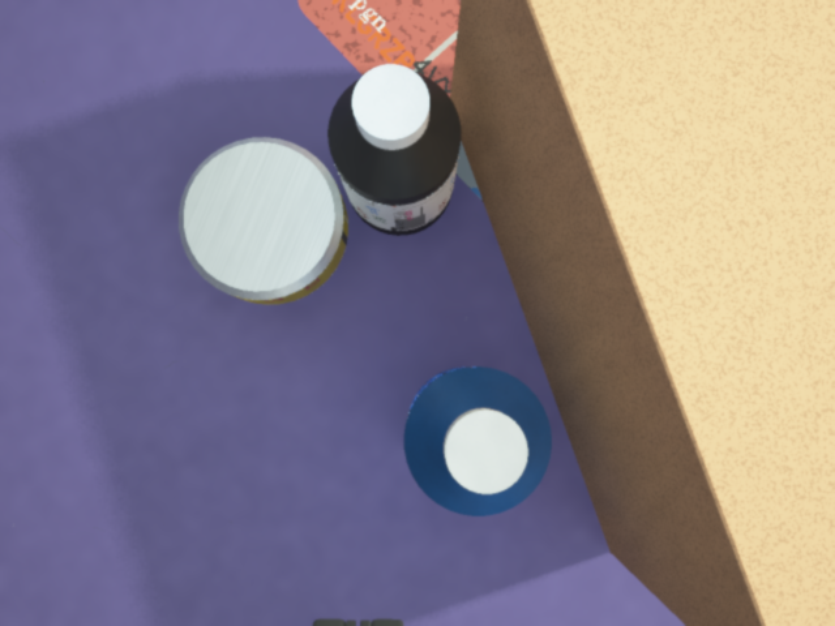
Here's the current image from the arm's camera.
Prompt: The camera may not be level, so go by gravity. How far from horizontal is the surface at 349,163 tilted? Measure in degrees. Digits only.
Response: 56

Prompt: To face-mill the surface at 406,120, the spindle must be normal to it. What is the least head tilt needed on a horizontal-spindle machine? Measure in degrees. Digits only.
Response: 90

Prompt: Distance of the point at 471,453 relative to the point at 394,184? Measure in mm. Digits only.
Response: 119

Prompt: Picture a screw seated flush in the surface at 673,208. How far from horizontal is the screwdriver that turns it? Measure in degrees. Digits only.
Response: 90

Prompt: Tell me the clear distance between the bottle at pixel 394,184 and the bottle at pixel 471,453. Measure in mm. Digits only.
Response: 77

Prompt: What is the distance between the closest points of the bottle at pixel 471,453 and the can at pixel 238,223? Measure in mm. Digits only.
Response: 78

